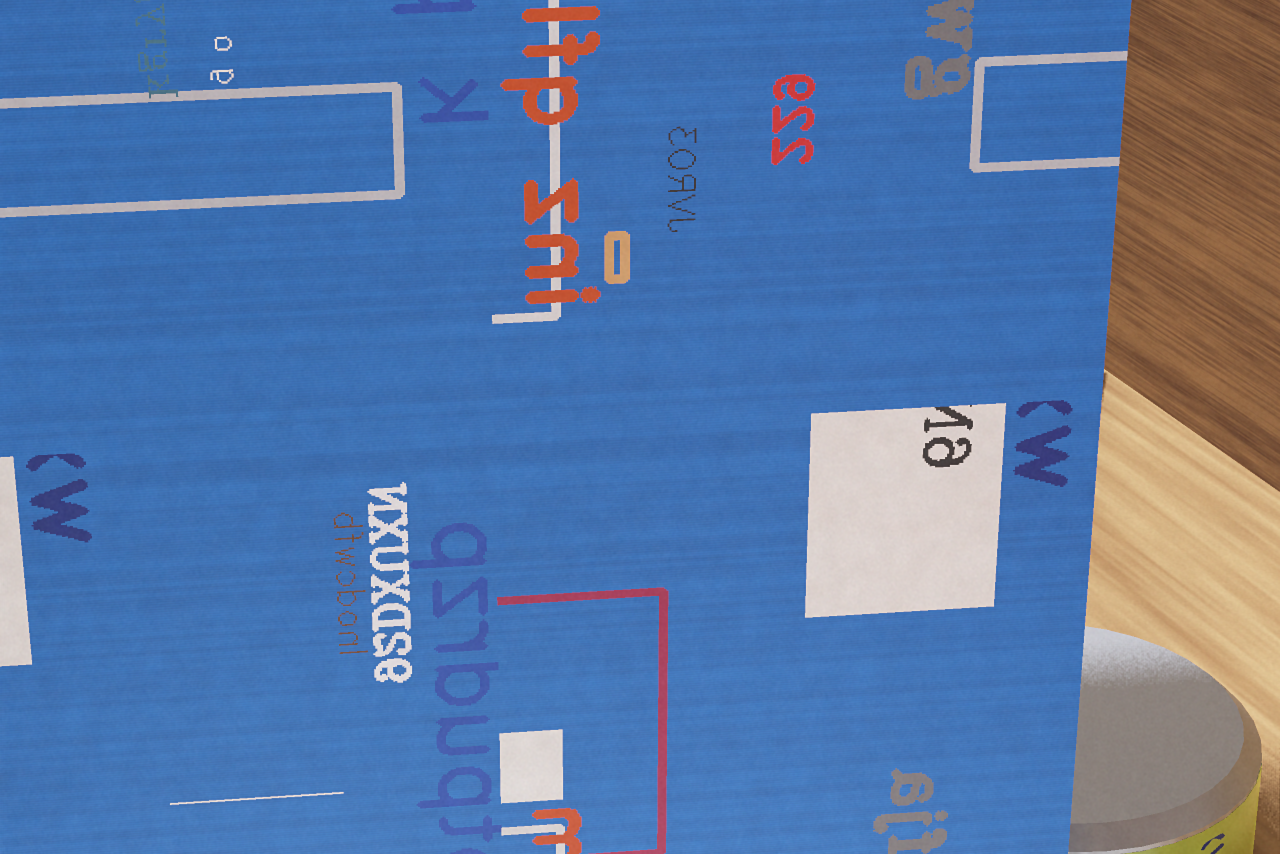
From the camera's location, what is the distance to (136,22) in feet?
1.68

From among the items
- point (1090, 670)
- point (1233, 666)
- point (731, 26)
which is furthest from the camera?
point (1233, 666)

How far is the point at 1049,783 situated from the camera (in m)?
0.60

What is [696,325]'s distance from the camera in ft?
1.79

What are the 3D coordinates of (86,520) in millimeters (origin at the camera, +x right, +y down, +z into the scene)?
(-89, 15, 550)

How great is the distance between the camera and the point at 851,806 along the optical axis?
1.948 ft

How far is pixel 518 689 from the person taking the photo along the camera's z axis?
57.4cm

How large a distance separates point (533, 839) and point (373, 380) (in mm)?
93

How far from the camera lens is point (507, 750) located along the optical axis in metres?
0.58

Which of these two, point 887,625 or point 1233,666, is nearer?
point 887,625

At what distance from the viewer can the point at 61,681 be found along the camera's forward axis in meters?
0.56

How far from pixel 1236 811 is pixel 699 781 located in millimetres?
150

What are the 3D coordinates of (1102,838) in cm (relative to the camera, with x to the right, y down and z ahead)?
(9.1, 8.1, 67.3)

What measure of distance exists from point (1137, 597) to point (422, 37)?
353 mm

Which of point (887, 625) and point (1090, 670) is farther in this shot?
point (1090, 670)

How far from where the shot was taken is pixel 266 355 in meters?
0.54

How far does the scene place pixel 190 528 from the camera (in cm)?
55.3

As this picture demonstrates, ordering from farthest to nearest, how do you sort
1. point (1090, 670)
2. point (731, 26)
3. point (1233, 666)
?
point (1233, 666) → point (1090, 670) → point (731, 26)

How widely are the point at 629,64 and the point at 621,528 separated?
0.08m

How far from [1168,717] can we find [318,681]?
0.21 metres

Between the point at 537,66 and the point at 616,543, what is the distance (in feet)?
0.28

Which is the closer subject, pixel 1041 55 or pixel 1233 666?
pixel 1041 55

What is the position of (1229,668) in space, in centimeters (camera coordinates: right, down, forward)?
(13.6, 5.6, 79.3)
